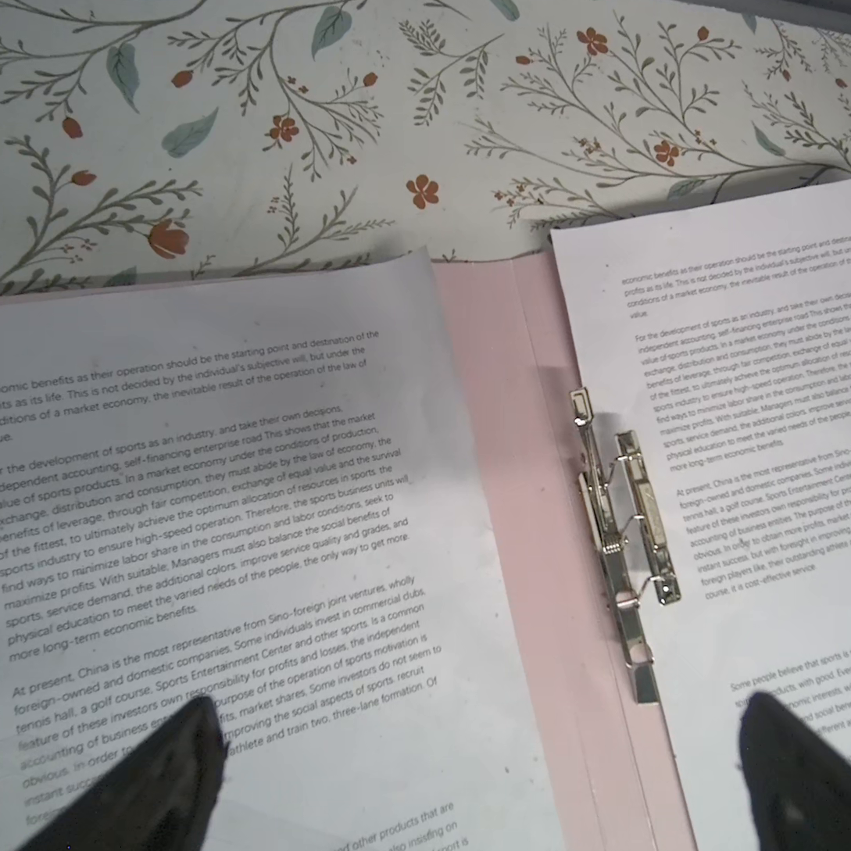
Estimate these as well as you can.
Q1. How far must I translate sideways so my jaws align with the files seen at (182, 484) in cm? A rough figure will do. Write numbers in words.
A1. Twelve centimetres to the left.

Q2. Say the depth of the open folder seen at (483, 409). Use cm. A rough figure will do. Write numbers in words.
A2. Twenty-four centimetres.

Q3. The files seen at (182, 484): how far in front of the fingers, along the direction the hand points in cm? A rough figure will do. Write numbers in words.
A3. Twelve centimetres.

